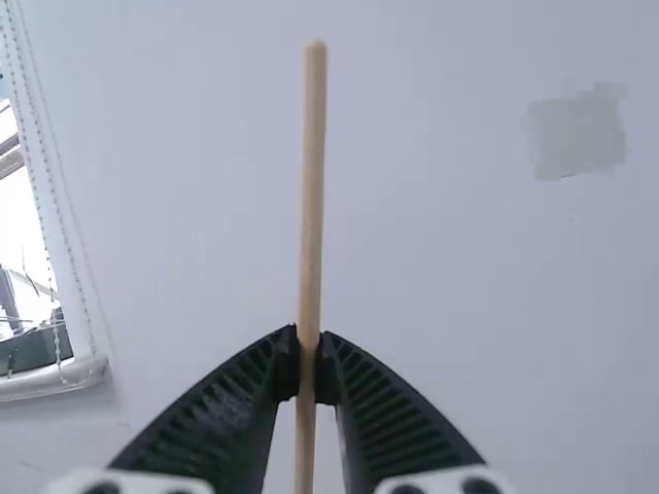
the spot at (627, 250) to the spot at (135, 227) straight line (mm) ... 476
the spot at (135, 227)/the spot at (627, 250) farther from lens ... spot at (135, 227)
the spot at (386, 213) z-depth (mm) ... 397
